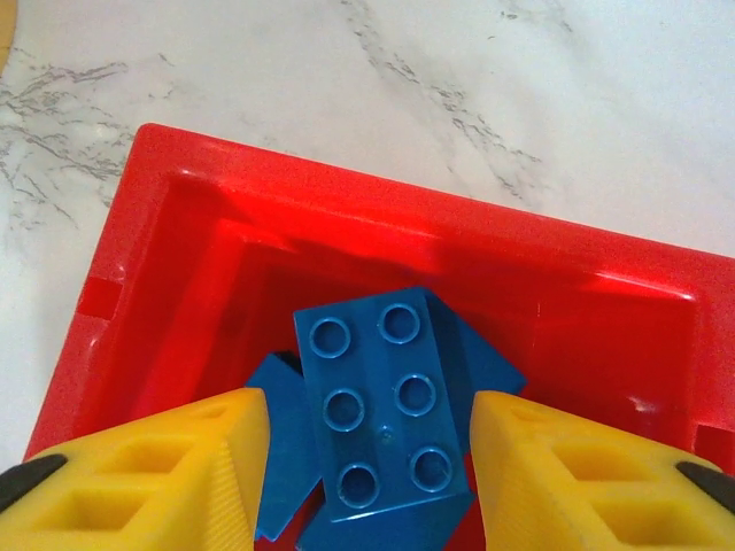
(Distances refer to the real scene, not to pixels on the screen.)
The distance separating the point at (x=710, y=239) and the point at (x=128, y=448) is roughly 19.2 cm.
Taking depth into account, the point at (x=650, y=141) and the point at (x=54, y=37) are 23.6 cm apart.
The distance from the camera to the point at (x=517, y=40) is 17.6 cm.
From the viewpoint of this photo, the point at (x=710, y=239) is 16.3 cm away.
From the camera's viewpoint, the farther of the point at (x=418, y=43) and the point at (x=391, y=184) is the point at (x=418, y=43).
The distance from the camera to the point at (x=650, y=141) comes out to 16.9 cm.
